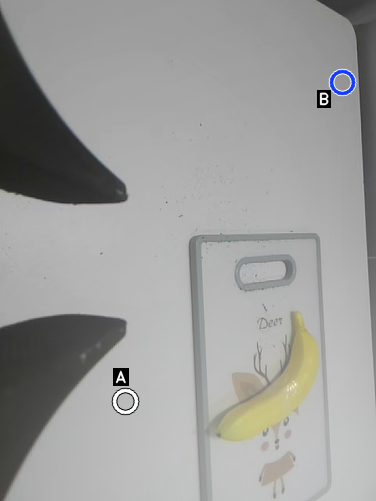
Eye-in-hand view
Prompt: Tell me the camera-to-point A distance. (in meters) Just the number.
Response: 0.348

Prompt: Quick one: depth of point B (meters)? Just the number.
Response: 0.623

